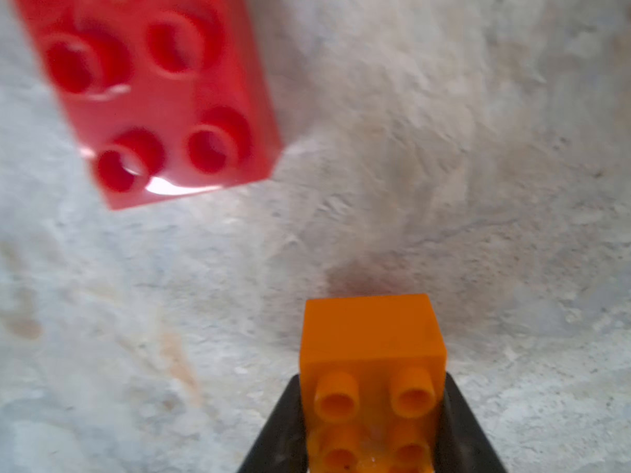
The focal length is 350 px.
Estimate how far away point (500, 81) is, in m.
0.082
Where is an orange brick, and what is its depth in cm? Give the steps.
Location: (371, 341)
Endpoints: (301, 388), (443, 388)
Size in the image = 443 - 301 = 142 px
Physical size ≈ 3.2 cm
Distance = focal length · physical size / size in the image = 350 · 3.2 / 142 = 7.9 cm
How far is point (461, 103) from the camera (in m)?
0.083
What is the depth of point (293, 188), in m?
0.088
